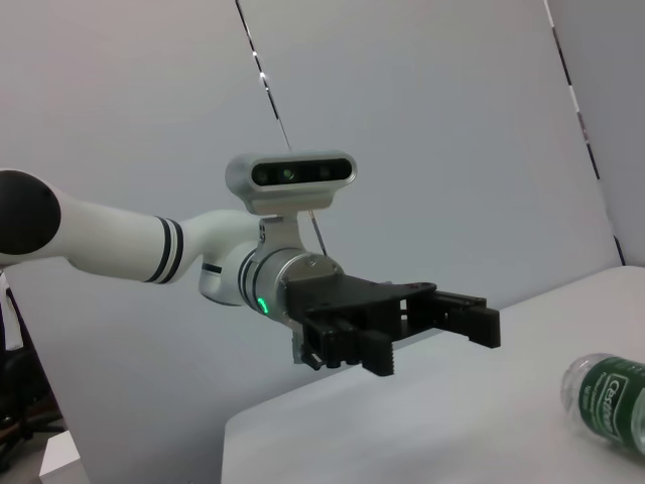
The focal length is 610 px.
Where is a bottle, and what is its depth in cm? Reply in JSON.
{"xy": [610, 398], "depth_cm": 42.5}
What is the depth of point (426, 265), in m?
0.87
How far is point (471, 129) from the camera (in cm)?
85.5
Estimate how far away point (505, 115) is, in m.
0.86
